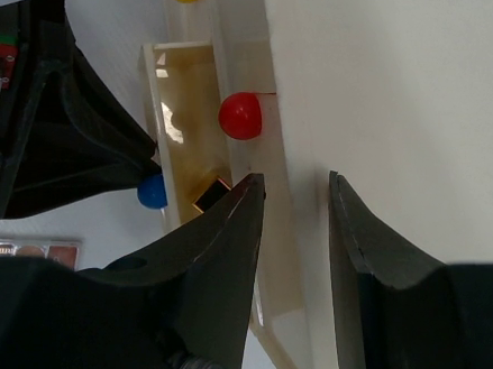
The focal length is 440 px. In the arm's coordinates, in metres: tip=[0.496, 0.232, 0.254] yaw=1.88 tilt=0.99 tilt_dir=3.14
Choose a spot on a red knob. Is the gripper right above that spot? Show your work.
Red knob: at (240, 112)
Where the gripper would land: (294, 184)
Gap right in the picture ≈ -0.012 m
Gap up in the picture ≈ 0.025 m
Picture right, in the arm's axes = (cos(yaw), sin(yaw)) = (cos(1.88), sin(1.88)) = (-0.304, 0.953)
Picture up, in the arm's axes = (-sin(yaw), cos(yaw)) = (-0.953, -0.304)
Move = gap right · picture right + gap up · picture up = -0.012 · (-0.304, 0.953) + 0.025 · (-0.953, -0.304) = (-0.020, -0.019) m
Goal = tip + move = (0.496, 0.232) + (-0.020, -0.019) = (0.476, 0.213) m
Length of the move = √((-0.020)² + (-0.019)²) = 0.028 m
Lined up (within 0.02 m)? 0.028 ≥ 0.02, so no
